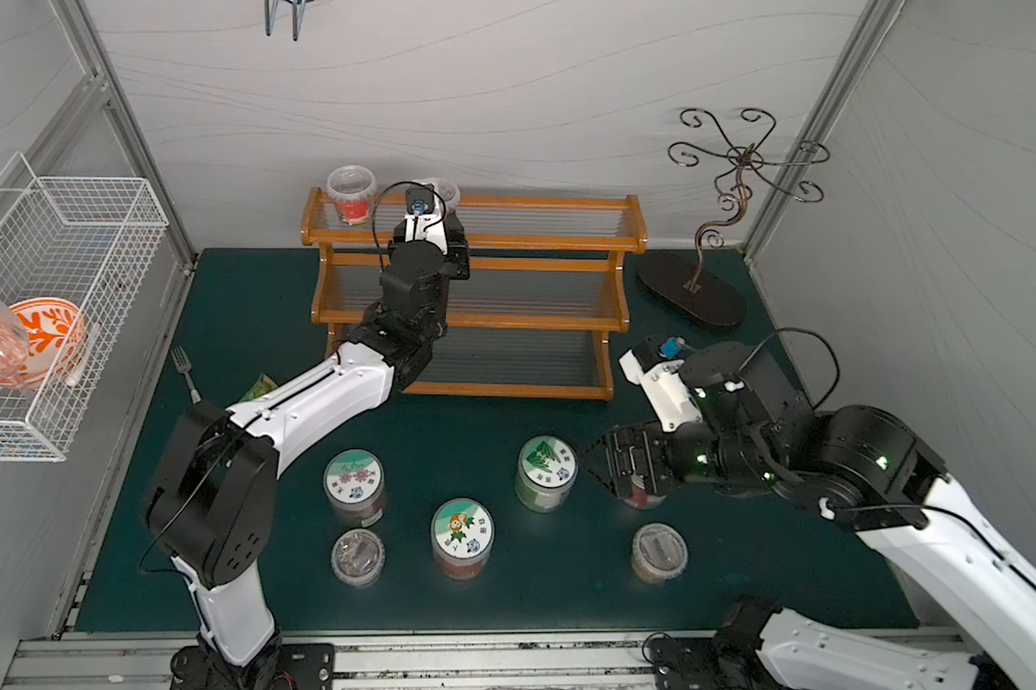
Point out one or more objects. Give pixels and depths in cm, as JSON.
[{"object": "metal scroll hook stand", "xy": [733, 187], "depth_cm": 86.2}]
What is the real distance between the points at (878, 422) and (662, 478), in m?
0.183
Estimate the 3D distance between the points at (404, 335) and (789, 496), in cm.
40.3
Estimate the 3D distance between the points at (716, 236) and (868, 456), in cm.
70.8
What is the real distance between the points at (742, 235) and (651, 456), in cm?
88.7
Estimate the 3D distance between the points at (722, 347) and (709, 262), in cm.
66.8
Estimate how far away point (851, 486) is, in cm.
41.5
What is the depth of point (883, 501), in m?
0.405
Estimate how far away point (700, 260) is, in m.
1.113
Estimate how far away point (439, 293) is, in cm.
66.3
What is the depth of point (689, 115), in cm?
98.1
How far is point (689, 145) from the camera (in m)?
0.953
